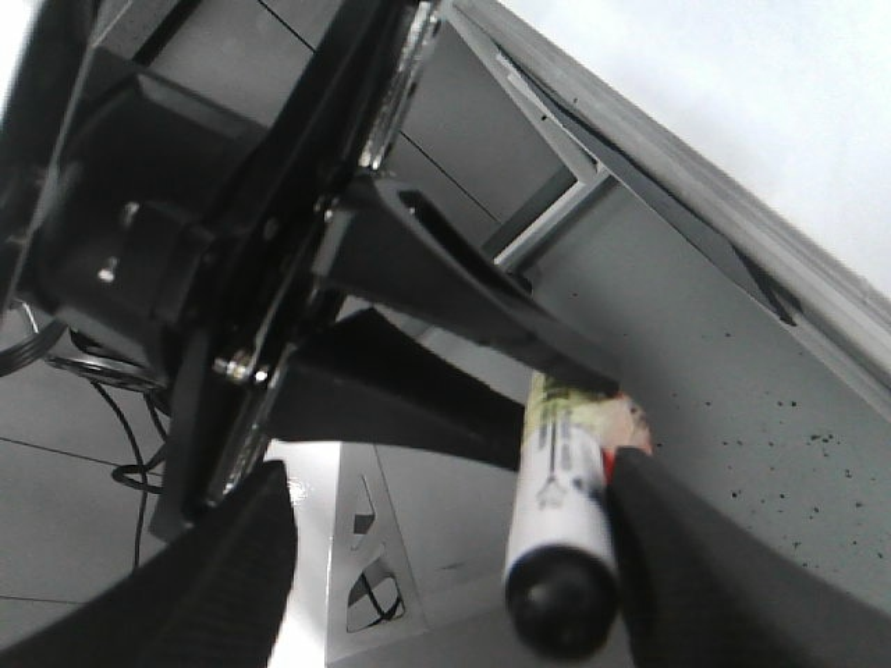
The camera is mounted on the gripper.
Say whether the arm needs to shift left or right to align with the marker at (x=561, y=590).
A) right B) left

A)

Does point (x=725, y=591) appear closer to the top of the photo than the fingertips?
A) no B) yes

A)

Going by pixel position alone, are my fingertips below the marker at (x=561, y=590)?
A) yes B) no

B)

